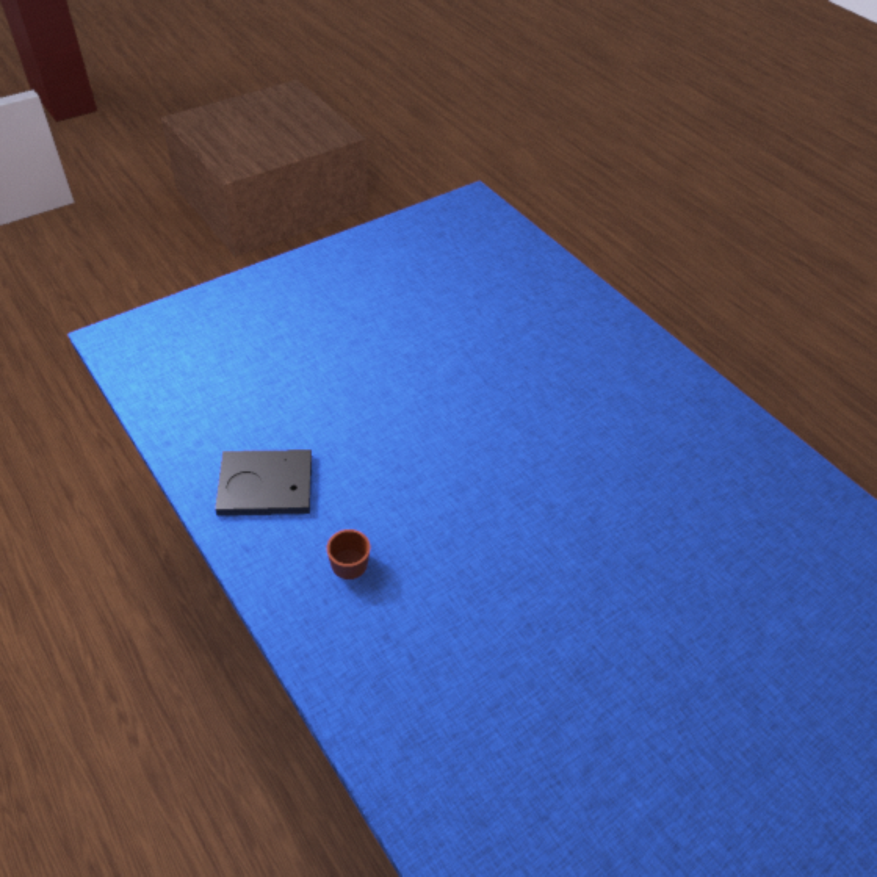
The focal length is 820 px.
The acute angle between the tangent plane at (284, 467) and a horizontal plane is 0 deg.
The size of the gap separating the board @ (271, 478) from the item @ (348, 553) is 7.8 cm.
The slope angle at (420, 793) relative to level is 0 deg.
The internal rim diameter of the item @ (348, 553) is 5.3 cm.
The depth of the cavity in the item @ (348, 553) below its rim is 4.2 cm.
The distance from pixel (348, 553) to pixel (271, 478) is 17.3 cm.
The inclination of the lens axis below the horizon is 50 deg.
